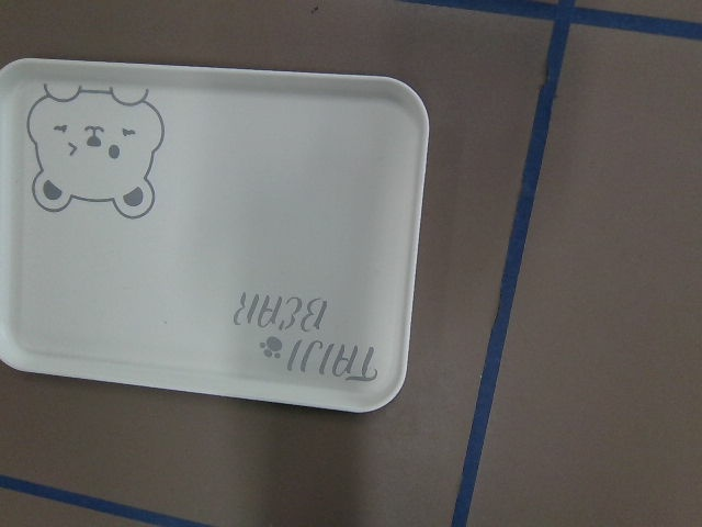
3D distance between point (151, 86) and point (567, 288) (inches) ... 12.3
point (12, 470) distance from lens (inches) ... 15.4
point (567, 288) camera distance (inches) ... 13.2
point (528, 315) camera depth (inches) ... 13.4
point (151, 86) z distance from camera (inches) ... 13.8
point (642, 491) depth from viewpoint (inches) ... 13.5
